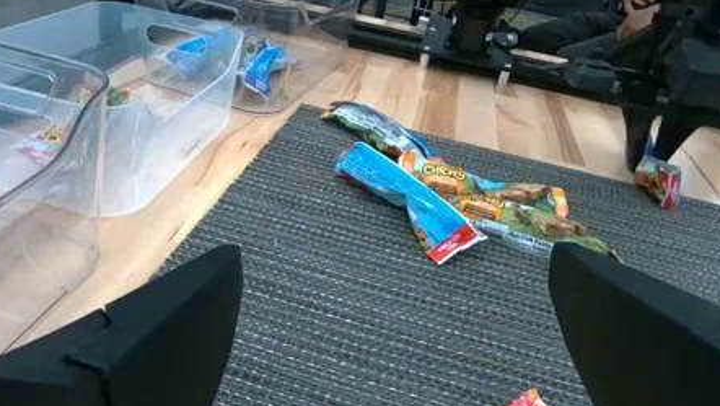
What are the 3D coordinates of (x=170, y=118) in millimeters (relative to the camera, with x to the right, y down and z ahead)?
(-128, -58, 352)

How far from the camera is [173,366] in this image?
0.249ft

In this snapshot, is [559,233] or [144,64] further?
[144,64]

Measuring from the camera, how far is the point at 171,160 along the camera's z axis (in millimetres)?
386

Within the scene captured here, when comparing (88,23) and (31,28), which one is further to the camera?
(88,23)

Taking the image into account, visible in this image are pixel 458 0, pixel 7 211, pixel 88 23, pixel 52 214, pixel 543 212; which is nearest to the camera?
pixel 7 211

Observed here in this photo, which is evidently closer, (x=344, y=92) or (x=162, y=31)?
(x=162, y=31)

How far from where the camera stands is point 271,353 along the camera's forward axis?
27.6cm

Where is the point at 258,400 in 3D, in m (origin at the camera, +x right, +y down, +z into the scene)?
(-0.048, 0.093, 0.252)

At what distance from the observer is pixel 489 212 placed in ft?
1.264

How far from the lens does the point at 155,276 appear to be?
1.005 ft

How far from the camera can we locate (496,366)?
29.3 centimetres

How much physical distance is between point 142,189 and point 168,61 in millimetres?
188

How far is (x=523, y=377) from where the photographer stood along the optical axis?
29.0 centimetres

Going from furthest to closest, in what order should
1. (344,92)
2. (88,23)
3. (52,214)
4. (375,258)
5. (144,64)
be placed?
(344,92), (144,64), (88,23), (375,258), (52,214)

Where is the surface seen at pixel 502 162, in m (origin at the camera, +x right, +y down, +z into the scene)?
(0.135, -0.039, 0.501)

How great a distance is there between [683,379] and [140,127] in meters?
0.311

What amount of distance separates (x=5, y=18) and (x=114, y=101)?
321.6 cm

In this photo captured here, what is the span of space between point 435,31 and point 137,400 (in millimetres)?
739

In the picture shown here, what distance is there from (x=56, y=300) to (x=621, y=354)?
0.933 ft

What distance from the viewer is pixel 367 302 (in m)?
0.317

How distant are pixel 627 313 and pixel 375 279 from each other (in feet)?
0.840

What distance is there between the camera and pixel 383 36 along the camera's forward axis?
0.735 m
